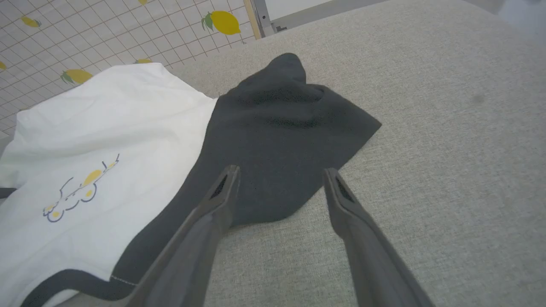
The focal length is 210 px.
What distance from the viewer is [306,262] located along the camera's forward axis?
144 millimetres

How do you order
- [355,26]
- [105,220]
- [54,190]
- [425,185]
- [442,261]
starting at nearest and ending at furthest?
1. [442,261]
2. [425,185]
3. [105,220]
4. [54,190]
5. [355,26]

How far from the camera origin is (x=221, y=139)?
0.198m

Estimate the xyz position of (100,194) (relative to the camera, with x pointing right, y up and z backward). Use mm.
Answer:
(-163, -39, -195)

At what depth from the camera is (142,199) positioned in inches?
7.22

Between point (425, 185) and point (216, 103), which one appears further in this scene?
point (216, 103)

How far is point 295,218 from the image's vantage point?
0.161 m

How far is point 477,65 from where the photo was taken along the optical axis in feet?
0.667

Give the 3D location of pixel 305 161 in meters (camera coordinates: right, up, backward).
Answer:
(0.028, -0.007, -0.180)

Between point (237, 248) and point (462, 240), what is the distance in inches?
5.98

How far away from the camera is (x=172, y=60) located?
30.71 inches

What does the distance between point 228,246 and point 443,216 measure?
154mm

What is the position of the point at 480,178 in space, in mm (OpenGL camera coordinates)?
(152, -19, -148)

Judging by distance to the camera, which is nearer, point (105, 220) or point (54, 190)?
point (105, 220)

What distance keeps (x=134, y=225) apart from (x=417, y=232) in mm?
213

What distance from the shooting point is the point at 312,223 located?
0.156m

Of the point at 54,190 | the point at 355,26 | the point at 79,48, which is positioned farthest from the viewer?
the point at 79,48

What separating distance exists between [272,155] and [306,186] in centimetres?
4.0

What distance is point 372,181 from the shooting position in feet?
0.532

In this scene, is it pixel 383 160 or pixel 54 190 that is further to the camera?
pixel 54 190

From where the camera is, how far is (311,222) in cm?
15.7

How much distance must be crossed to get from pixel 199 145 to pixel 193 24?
670 millimetres
